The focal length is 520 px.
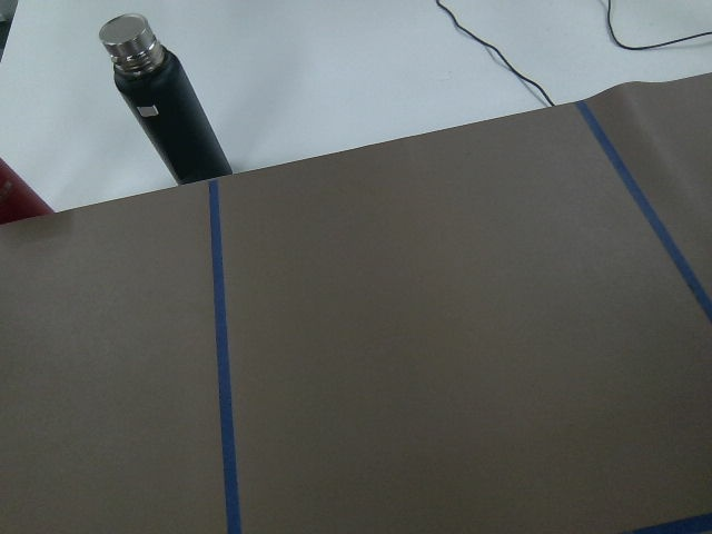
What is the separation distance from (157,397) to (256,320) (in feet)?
0.281

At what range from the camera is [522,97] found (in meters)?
0.556

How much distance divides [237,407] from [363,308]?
0.110 m

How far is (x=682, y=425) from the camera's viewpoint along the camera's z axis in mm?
321

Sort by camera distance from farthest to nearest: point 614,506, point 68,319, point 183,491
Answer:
1. point 68,319
2. point 183,491
3. point 614,506

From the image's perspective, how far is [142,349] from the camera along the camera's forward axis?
0.381 metres

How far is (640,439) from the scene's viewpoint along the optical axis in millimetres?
319

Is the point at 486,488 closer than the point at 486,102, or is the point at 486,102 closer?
the point at 486,488

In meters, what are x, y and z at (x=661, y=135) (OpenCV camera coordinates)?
(0.250, -0.111, 0.423)

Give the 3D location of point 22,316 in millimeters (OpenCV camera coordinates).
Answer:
(-262, 36, 405)

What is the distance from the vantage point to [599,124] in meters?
0.438

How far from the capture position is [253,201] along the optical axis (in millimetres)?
433

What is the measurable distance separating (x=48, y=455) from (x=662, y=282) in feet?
1.452

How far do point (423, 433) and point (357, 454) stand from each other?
44 millimetres

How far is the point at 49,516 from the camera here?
0.330m

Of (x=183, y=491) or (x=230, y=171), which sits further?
(x=230, y=171)

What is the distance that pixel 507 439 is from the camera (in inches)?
12.82

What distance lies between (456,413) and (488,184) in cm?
18.5

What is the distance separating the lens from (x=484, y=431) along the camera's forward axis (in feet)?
1.080

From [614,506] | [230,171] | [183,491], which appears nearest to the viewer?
[614,506]

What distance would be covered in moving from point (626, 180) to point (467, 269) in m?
0.152

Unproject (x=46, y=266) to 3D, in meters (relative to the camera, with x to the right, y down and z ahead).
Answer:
(-0.256, -0.003, 0.426)

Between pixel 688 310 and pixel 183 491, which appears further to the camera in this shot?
pixel 688 310
